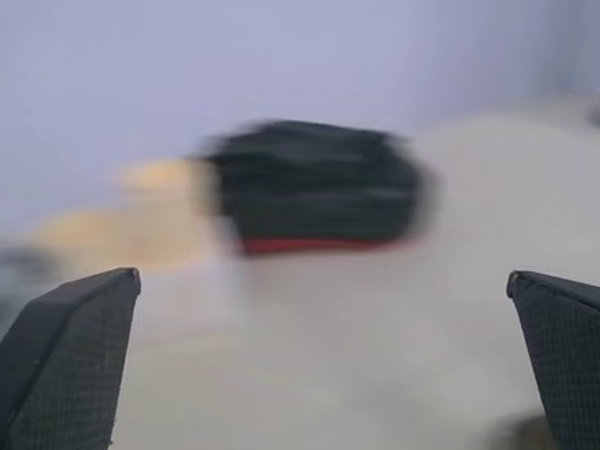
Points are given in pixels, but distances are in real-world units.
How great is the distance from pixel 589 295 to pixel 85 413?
75mm

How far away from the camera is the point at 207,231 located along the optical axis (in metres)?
0.388

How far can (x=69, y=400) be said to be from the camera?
0.223 ft

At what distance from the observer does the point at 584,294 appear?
84mm

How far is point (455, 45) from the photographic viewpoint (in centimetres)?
88.4

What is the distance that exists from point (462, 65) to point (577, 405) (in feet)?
2.940

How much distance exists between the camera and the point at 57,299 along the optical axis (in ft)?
0.250

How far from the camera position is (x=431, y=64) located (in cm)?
87.8

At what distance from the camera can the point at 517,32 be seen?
36.43 inches

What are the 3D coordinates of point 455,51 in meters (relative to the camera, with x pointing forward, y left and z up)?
(0.888, -0.246, 0.276)

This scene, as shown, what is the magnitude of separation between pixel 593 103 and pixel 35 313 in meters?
0.875

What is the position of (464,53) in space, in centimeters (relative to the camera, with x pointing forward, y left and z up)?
(89.6, -26.4, 27.6)

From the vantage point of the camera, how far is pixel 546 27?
3.101 ft

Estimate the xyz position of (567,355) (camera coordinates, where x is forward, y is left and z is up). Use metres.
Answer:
(0.084, -0.041, -0.020)

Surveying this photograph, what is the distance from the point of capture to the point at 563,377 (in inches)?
3.35
